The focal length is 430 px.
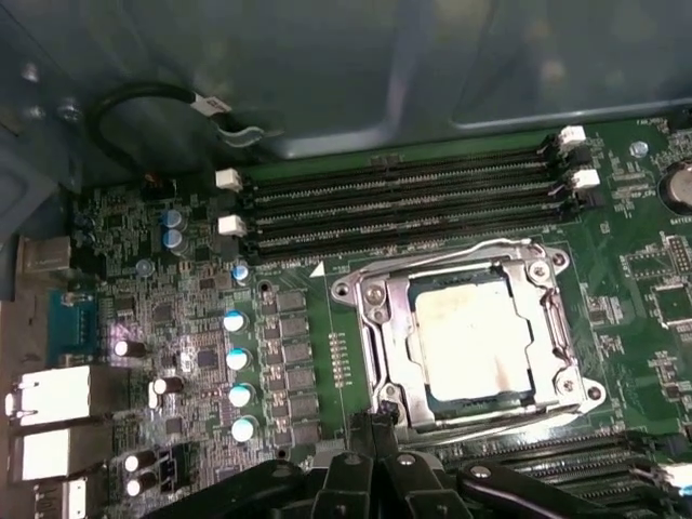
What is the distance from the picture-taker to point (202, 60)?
0.14 metres

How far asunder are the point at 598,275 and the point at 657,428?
65mm

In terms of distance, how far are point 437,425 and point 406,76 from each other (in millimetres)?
133

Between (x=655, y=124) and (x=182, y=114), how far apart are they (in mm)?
215

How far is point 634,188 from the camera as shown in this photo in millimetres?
195

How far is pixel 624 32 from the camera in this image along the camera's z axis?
0.487ft

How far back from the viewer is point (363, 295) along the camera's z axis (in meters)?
0.18

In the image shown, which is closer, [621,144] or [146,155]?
[146,155]

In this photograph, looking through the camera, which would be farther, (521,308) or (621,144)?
(621,144)

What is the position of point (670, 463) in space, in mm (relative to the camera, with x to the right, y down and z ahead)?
(117, 71, 153)

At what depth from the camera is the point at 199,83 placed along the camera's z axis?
14.7 cm

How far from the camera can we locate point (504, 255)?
0.18 meters

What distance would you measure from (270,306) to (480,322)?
3.39 inches

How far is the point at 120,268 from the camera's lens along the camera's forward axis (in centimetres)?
18.4

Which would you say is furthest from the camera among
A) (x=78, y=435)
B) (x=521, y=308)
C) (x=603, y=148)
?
(x=603, y=148)

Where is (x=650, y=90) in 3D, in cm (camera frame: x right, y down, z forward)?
(13.5, -7.7, 18.7)

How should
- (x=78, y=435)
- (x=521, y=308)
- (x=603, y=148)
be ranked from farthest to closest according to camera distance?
(x=603, y=148) → (x=521, y=308) → (x=78, y=435)

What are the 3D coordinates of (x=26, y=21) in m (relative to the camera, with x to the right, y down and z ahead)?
(-0.083, -0.064, 0.111)

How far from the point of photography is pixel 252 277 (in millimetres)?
184

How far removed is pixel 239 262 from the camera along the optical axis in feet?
0.59

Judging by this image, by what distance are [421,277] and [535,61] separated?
3.63 inches

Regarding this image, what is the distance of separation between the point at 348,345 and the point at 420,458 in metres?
0.07

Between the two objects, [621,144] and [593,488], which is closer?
[593,488]
